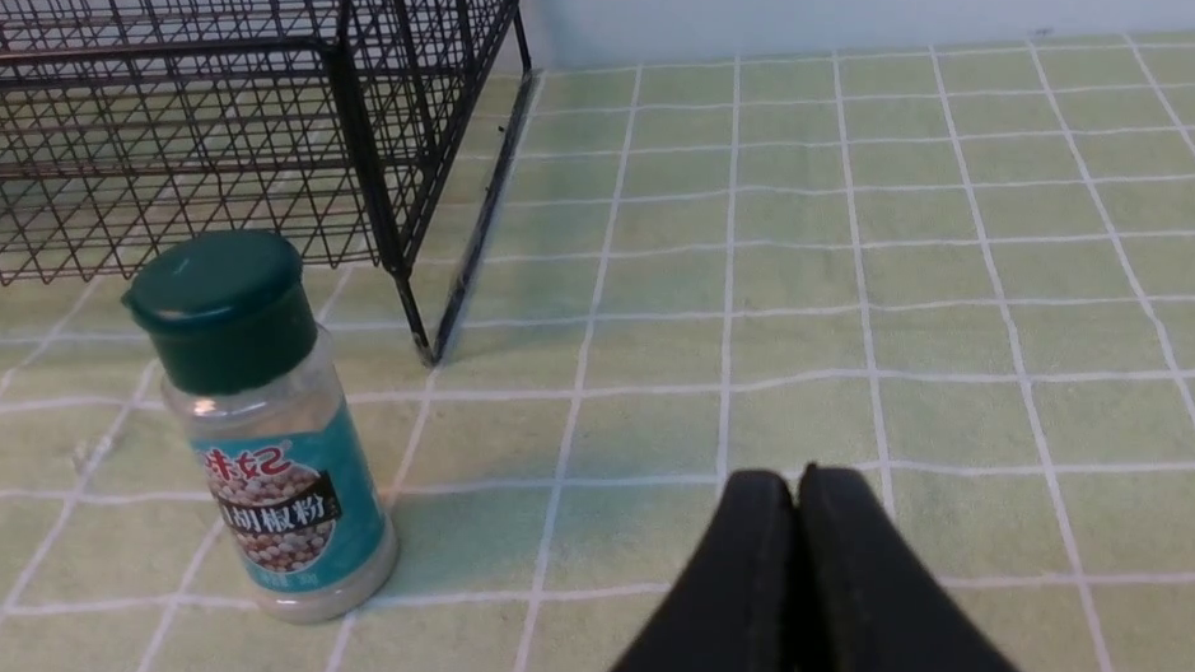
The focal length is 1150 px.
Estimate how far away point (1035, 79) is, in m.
0.544
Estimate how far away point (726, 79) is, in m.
0.559
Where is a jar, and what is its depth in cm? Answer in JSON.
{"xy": [215, 301], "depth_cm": 25.1}
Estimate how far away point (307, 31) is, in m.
0.573
